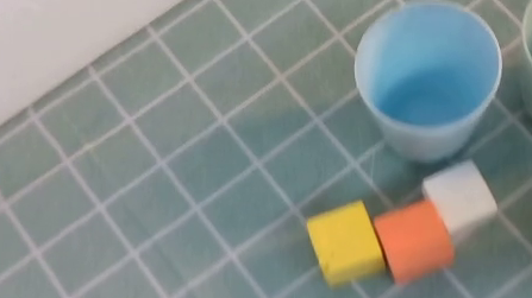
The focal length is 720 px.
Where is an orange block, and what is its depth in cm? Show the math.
Location: (414, 236)
Edges: (403, 208), (426, 272)
Size in pixels = √((426 - 403)² + (272 - 208)²) = 68 px
Physical size ≈ 3.8 cm
Depth = focal length · physical size / size in pixels = 720 · 3.8 / 68 = 40.2 cm
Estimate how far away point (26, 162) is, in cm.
47.7
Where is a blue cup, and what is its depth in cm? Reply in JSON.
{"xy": [427, 61], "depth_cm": 44.0}
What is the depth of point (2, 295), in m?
0.449
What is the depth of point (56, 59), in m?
0.474
